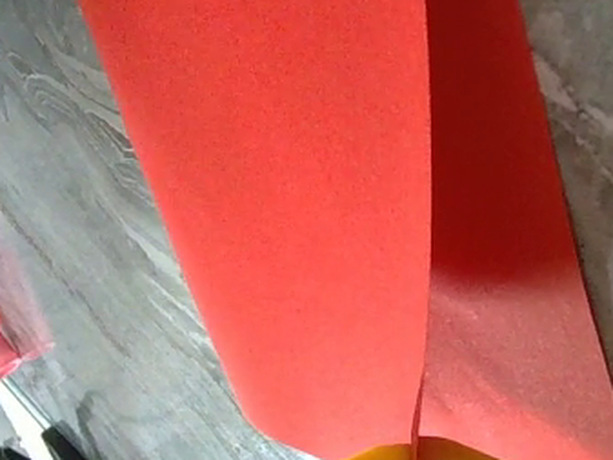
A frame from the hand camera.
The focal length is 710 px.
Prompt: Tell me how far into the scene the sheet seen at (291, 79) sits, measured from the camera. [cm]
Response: 10.3

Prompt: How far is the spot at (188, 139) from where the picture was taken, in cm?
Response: 13.7

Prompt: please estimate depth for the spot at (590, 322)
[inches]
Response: 3.2

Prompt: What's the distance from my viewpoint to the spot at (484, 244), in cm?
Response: 8.8

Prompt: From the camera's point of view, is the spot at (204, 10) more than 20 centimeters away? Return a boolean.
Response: false

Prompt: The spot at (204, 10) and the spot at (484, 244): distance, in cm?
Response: 5.8

